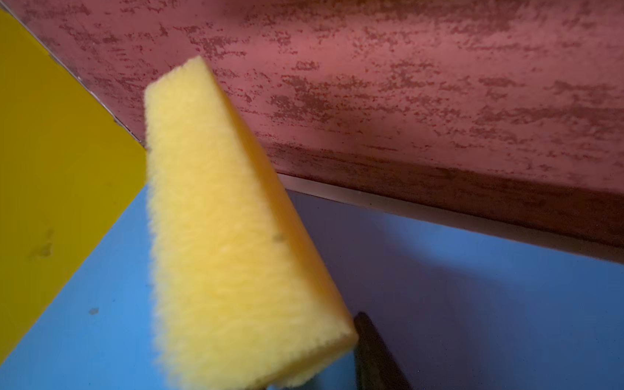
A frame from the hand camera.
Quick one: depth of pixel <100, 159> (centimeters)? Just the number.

15.0

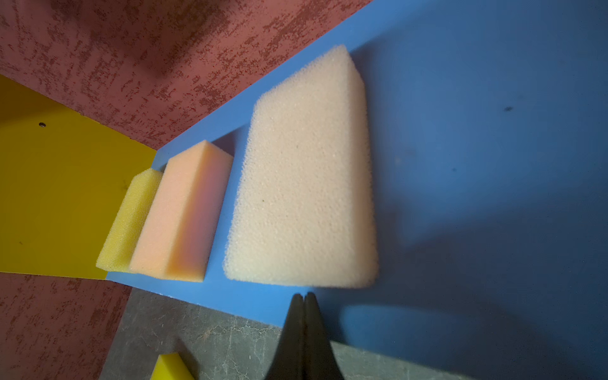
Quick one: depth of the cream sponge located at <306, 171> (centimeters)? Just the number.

9.9

